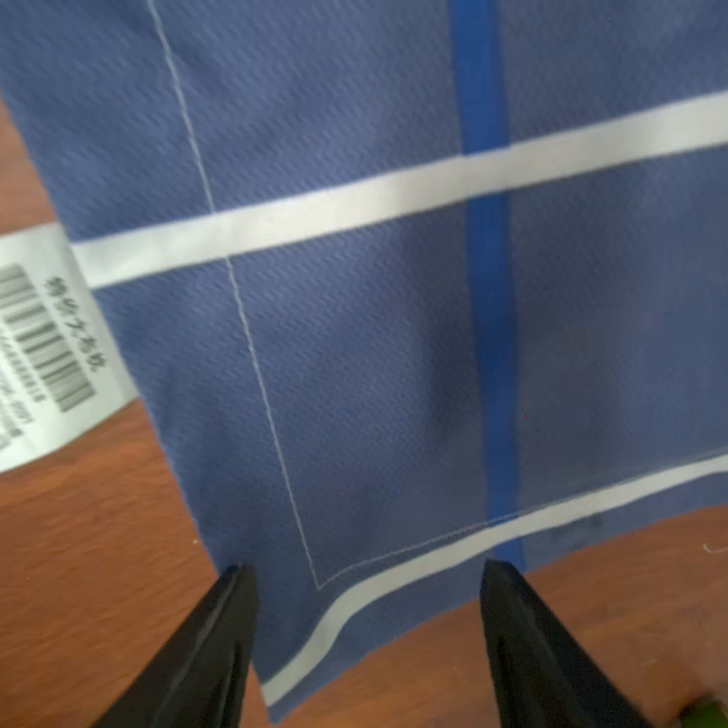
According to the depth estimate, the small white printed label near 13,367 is 8.3 centimetres from the camera.
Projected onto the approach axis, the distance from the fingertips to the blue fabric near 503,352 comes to 3.1 centimetres.
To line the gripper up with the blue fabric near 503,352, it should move 3.1 centimetres to the right and 4.3 centimetres up.
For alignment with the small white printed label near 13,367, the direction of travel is left.
